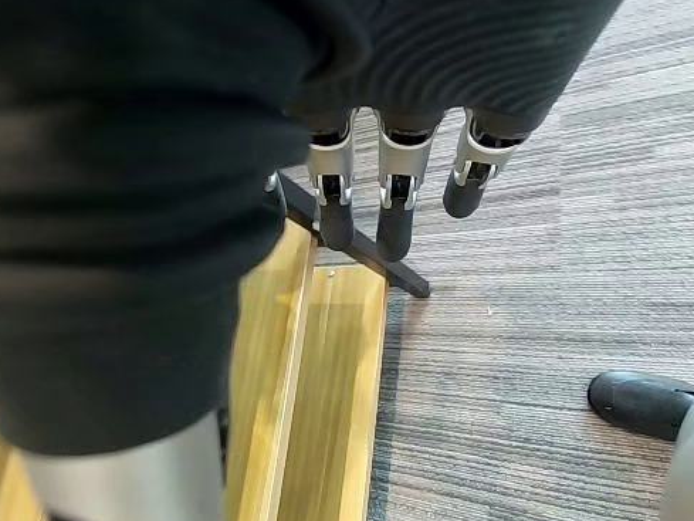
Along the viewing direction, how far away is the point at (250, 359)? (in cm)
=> 39
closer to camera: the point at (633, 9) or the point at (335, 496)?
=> point at (335, 496)
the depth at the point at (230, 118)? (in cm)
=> 5
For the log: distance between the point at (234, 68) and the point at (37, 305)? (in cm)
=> 3
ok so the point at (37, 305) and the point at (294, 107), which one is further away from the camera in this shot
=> point at (294, 107)
